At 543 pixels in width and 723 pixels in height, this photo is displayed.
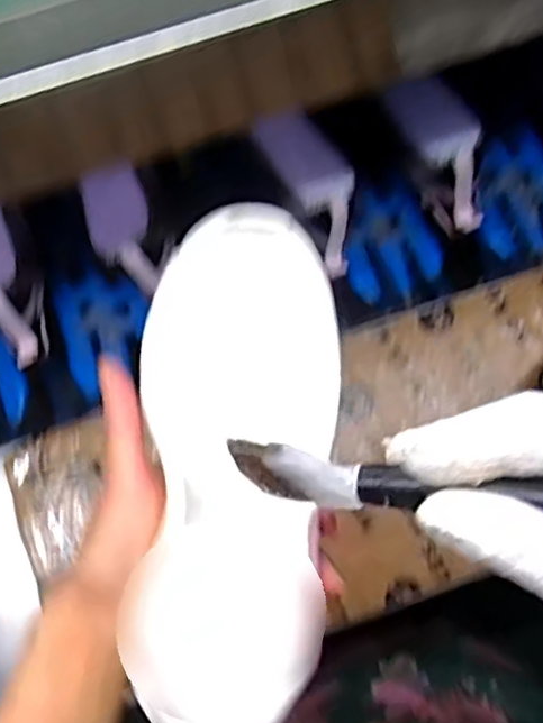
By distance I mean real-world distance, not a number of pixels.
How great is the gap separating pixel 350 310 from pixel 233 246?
0.400 meters

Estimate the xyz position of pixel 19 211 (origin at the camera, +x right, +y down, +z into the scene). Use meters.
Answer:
(-0.224, -0.133, 0.641)

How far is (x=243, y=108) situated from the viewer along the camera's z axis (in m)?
0.713

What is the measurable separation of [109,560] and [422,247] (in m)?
0.495

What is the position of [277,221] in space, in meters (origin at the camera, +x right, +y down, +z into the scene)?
(0.002, -0.059, 0.311)

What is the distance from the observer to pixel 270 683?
31.0cm

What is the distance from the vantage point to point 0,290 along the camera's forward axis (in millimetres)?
590

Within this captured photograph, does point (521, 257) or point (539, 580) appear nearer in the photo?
point (539, 580)

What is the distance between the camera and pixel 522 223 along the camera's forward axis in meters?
0.716

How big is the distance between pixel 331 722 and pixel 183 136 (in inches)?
20.64

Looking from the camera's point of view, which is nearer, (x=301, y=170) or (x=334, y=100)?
(x=301, y=170)

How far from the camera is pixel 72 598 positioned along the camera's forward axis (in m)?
0.313

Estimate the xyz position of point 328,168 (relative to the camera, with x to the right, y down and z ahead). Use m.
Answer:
(0.049, -0.165, 0.632)

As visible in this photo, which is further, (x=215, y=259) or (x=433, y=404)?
(x=433, y=404)

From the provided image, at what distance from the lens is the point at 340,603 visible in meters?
0.600

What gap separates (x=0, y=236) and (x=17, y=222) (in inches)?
0.92

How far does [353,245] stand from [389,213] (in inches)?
1.87

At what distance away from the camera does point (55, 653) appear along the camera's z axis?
1.015ft

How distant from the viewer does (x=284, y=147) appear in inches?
25.85

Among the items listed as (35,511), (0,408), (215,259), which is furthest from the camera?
(0,408)

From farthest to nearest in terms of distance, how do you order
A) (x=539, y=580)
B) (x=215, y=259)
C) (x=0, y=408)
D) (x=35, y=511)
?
(x=0, y=408) → (x=35, y=511) → (x=215, y=259) → (x=539, y=580)

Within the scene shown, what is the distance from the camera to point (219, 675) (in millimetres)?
311

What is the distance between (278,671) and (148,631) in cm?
5.9
